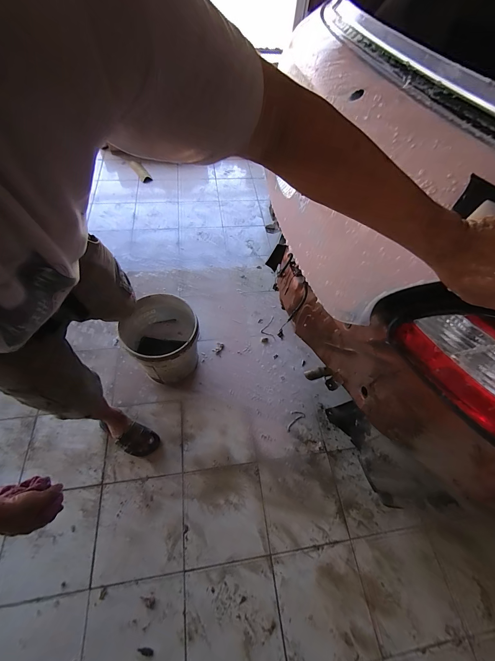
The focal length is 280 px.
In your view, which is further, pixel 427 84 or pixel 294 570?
pixel 294 570

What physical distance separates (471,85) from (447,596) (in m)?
1.420

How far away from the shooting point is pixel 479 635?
893 millimetres

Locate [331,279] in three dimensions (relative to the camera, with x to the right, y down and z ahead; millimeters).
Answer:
(177, -108, 585)

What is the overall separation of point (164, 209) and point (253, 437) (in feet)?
5.636

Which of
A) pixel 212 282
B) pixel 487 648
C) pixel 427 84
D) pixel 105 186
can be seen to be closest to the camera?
pixel 427 84

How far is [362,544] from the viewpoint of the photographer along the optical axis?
100.0cm

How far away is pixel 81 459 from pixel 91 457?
0.041 m

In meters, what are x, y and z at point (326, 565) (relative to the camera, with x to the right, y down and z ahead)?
(0.274, 0.819, 0.966)

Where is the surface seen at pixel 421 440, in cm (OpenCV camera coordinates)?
(41.4, 26.2, 66.0)

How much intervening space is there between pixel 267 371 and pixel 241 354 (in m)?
0.160

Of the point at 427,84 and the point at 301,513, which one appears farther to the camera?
the point at 301,513

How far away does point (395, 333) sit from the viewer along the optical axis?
1.692ft

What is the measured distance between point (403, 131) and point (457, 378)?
0.404 meters

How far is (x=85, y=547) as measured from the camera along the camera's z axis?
0.962 meters

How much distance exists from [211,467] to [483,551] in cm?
104.1

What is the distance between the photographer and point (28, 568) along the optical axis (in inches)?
36.44

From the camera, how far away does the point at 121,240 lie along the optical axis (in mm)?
1807

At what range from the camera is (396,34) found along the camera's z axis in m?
0.520

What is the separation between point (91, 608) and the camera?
34.14 inches

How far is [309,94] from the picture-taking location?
301mm

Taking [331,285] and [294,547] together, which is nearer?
[331,285]

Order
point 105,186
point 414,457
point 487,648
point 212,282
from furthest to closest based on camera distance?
point 105,186, point 212,282, point 487,648, point 414,457
